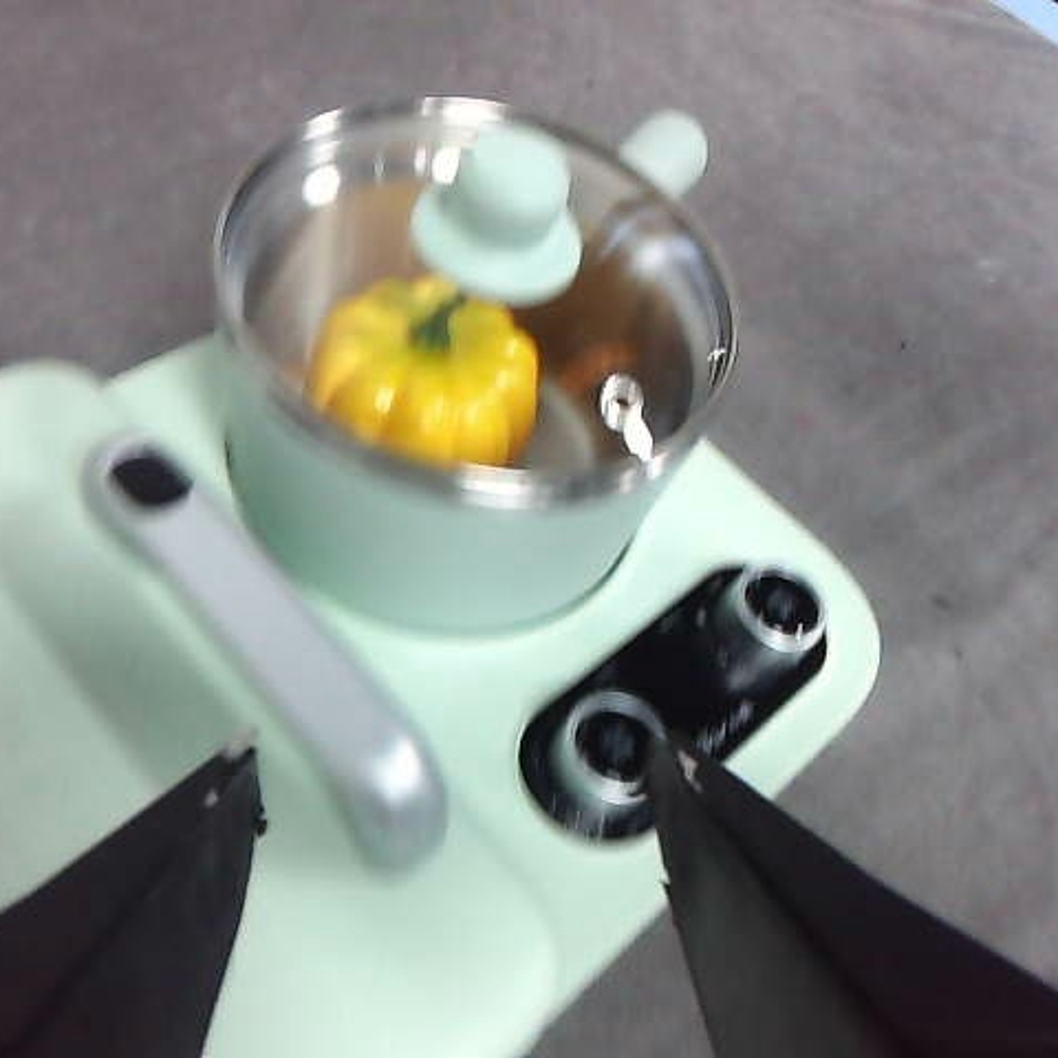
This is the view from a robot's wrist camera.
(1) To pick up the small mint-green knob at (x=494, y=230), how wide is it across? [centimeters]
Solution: 4.5 centimeters.
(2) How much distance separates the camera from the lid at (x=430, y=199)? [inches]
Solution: 11.7 inches.
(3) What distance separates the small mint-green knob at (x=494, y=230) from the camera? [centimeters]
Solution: 28.2 centimeters.
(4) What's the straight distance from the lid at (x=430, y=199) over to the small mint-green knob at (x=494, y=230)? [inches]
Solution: 1.1 inches.
